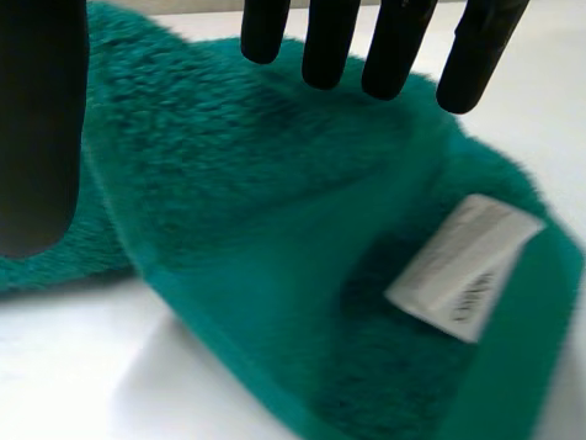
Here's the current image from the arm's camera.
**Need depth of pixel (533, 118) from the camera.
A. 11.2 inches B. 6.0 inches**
A.

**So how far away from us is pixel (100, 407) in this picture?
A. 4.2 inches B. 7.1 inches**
B.

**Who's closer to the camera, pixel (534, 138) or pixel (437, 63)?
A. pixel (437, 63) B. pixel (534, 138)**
B.

